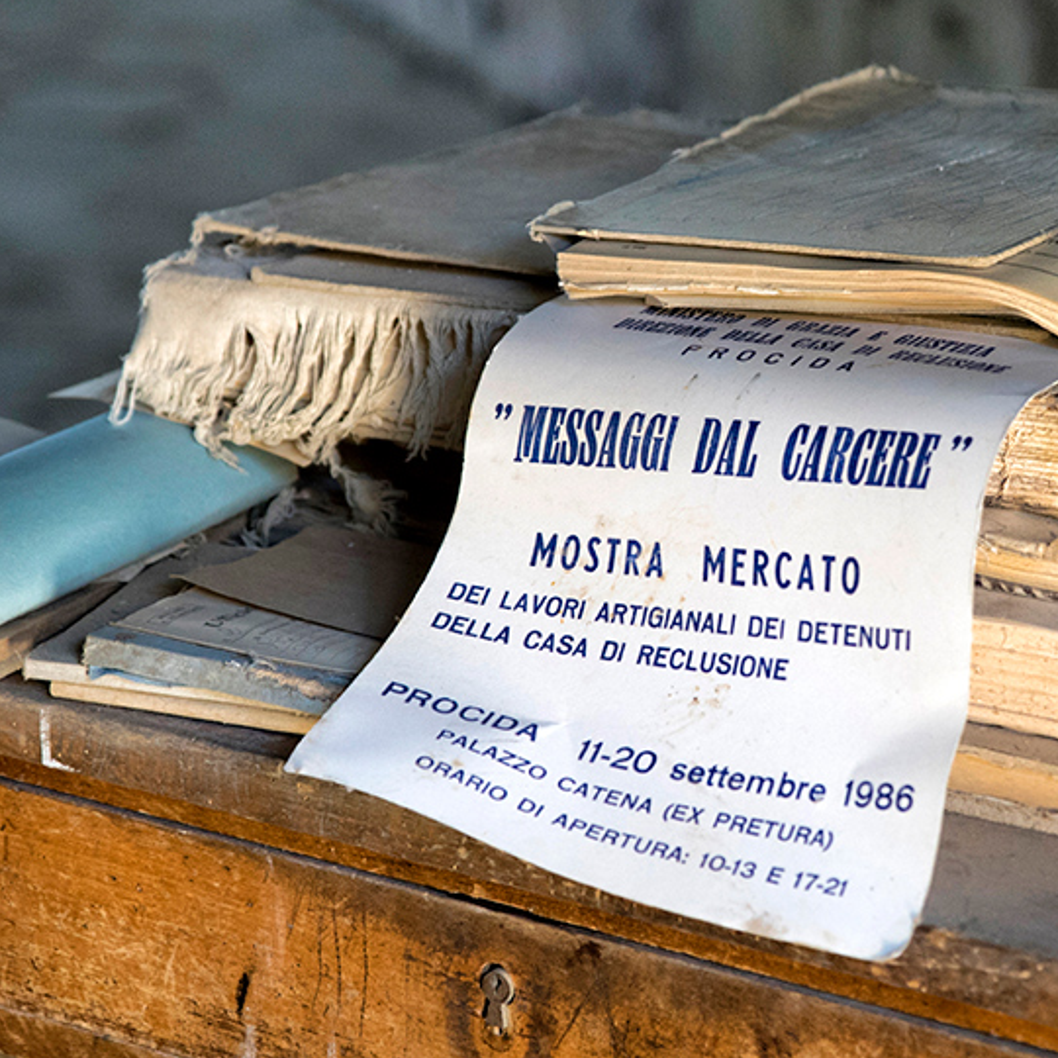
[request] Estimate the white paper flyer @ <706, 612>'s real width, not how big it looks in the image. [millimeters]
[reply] 235
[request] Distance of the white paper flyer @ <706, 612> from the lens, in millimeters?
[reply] 934
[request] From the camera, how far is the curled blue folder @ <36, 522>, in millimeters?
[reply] 1041
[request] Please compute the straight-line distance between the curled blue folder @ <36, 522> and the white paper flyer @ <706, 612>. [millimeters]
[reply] 280
